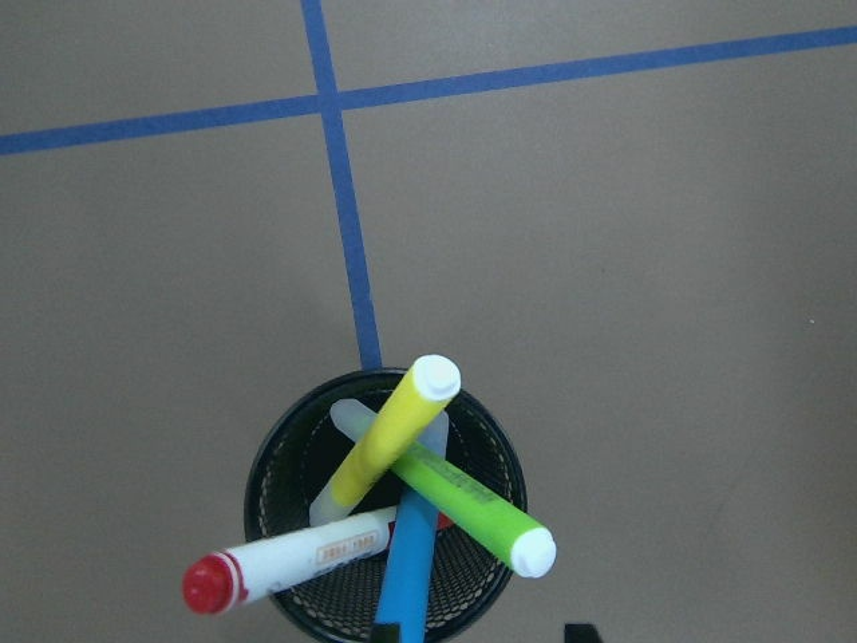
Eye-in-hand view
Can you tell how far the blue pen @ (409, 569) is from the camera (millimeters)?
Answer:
about 196 millimeters
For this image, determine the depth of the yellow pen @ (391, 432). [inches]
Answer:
about 8.2 inches
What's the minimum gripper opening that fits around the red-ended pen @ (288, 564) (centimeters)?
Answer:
about 1.6 centimeters
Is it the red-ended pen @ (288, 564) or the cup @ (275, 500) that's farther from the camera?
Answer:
the cup
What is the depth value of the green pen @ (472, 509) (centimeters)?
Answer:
about 19.5 centimeters
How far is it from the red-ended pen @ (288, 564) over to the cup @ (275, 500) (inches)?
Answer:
about 2.3 inches
